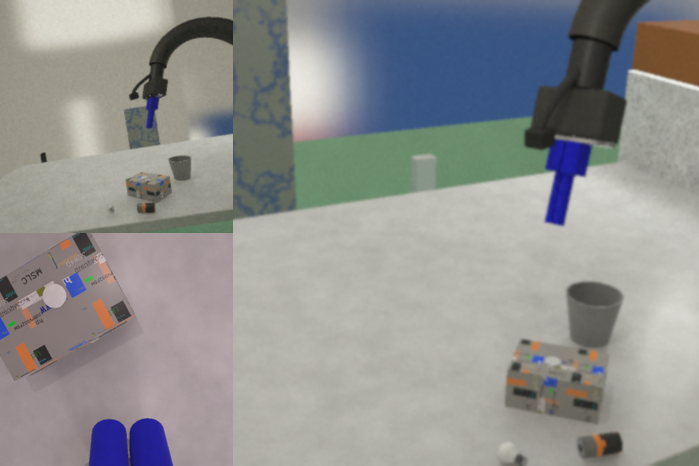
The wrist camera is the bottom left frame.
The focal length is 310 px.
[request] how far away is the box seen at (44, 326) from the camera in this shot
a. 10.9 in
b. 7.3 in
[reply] a
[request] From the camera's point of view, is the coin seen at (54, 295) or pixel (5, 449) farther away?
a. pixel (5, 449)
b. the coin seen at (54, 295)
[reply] a
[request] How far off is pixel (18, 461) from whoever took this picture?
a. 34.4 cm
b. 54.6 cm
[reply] a
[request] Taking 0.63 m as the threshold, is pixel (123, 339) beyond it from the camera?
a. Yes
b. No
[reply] b
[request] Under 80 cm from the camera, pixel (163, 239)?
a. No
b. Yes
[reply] b
